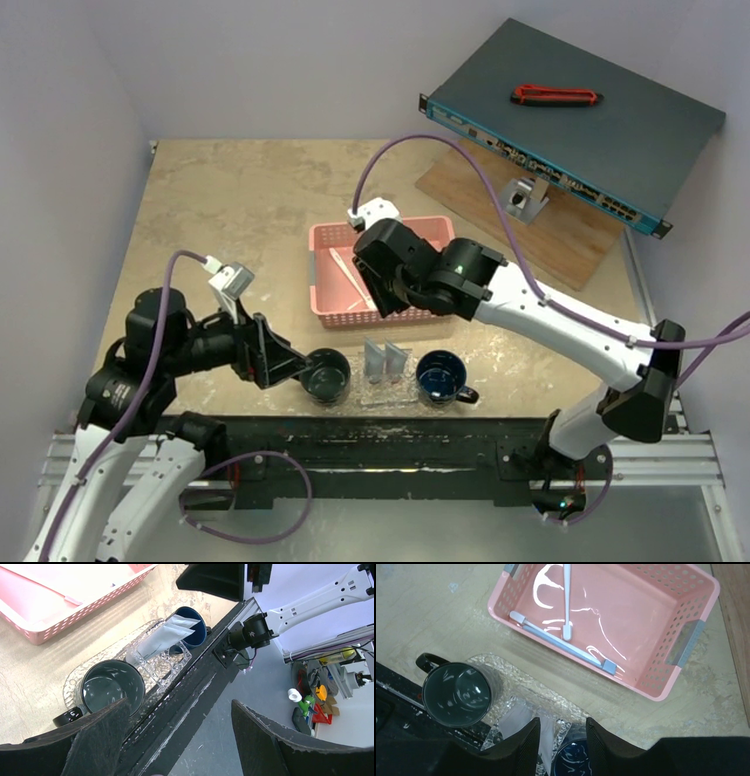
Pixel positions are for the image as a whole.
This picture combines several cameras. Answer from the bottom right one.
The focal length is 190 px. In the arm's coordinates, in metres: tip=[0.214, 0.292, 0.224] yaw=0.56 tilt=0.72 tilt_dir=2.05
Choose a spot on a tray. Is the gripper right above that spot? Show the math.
Tray: pixel (521, 680)
Where the gripper would land: (555, 689)
Offset right in the picture: about -0.062 m
Offset up in the picture: about 0.019 m
Picture right, in the arm's axes = (cos(yaw), sin(yaw)) = (cos(0.56), sin(0.56)) = (0.847, 0.531)
Picture up, in the arm's axes = (-sin(yaw), cos(yaw)) = (-0.531, 0.847)
Move = offset right * picture right + offset up * picture up = -0.062 * (0.847, 0.531) + 0.019 * (-0.531, 0.847) = (-0.063, -0.017) m
New position = tip + move = (0.214, 0.292) + (-0.063, -0.017) = (0.151, 0.275) m
Distance to move = sqrt((-0.063)^2 + (-0.017)^2) = 0.065 m
Lined up (within 0.02 m)? 0.065 >= 0.02, so no
